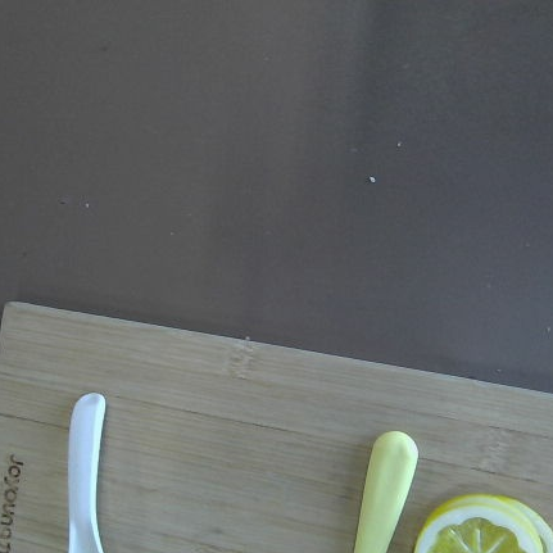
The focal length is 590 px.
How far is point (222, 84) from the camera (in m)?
0.34
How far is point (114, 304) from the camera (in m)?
0.35
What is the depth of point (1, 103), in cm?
36.7
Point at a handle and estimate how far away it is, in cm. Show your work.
Location: (90, 409)
Opposite edges: (78, 528), (89, 394)
Size in pixels = √((89 - 78)² + (528 - 394)²) = 134 px
Actual size ≈ 7.0 cm
Depth = focal length · actual size / size in pixels = 590 · 7.0 / 134 = 30.8 cm
